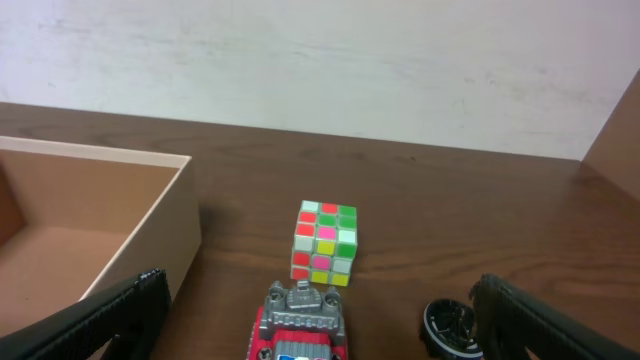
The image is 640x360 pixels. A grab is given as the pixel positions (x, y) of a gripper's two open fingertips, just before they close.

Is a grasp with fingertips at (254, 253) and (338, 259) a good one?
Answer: No

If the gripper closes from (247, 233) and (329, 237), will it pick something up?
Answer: No

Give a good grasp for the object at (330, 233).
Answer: [[285, 238], [362, 249]]

